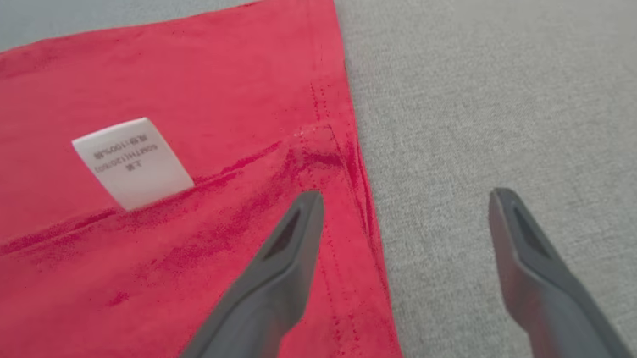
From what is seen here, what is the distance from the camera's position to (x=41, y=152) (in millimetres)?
218

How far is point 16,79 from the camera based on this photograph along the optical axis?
273 mm

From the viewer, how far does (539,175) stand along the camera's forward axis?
0.15 metres

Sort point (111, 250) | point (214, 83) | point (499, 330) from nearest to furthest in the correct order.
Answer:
1. point (499, 330)
2. point (111, 250)
3. point (214, 83)

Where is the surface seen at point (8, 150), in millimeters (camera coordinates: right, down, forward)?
(-144, -14, 225)

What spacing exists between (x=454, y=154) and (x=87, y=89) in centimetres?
20.0

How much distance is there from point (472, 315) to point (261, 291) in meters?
0.08

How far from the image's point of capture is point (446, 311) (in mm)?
130

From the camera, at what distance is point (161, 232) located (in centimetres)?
16.4

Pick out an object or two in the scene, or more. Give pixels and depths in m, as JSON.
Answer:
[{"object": "care label", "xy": [131, 162], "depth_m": 0.156}]

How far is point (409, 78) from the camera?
0.660 ft

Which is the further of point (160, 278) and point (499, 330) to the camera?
point (160, 278)

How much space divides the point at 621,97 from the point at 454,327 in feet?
0.44

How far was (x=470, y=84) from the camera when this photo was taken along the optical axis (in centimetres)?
19.0

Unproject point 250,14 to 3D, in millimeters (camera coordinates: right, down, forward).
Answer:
(-41, -100, 265)

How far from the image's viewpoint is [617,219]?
133 mm

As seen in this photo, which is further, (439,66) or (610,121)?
(439,66)

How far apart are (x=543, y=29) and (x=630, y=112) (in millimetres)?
74
